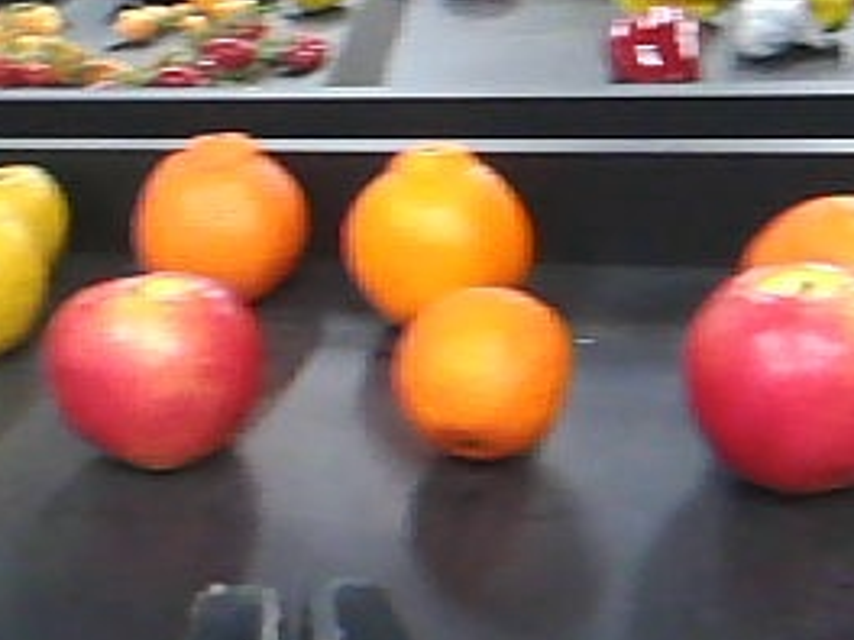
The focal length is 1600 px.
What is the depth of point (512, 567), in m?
0.64
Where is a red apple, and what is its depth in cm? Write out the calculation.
Location: (153, 357)
Edges: (46, 371), (263, 371)
Apparent size = 263 - 46 = 217 px
Real size ≈ 9.8 cm
Distance from the camera = focal length · real size / apparent size = 1600 · 9.8 / 217 = 72.3 cm
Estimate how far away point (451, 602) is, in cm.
62.1
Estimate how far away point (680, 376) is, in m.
0.79
